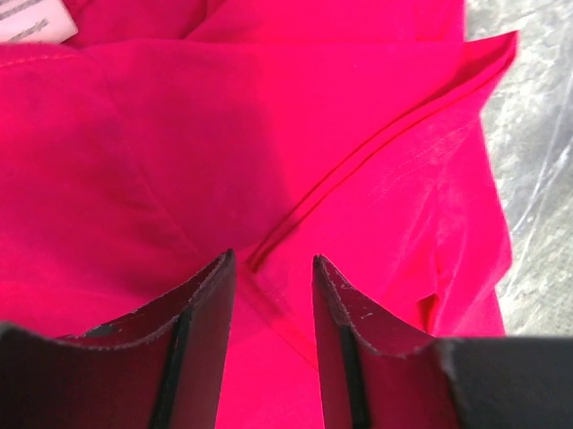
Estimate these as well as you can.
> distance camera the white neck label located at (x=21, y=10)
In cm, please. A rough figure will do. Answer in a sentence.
The z-distance from the camera to the white neck label located at (x=21, y=10) is 10cm.
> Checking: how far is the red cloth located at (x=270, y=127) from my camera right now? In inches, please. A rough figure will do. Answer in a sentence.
The estimated depth of the red cloth located at (x=270, y=127) from the camera is 6in.
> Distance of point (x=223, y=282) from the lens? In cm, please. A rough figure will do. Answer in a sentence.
Looking through the camera, point (x=223, y=282) is about 12cm away.
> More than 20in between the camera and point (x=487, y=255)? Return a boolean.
False
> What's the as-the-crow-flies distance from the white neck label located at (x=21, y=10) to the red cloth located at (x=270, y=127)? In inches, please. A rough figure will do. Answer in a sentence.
The real-world distance between the white neck label located at (x=21, y=10) and the red cloth located at (x=270, y=127) is approximately 3in.
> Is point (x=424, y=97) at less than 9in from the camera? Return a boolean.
True
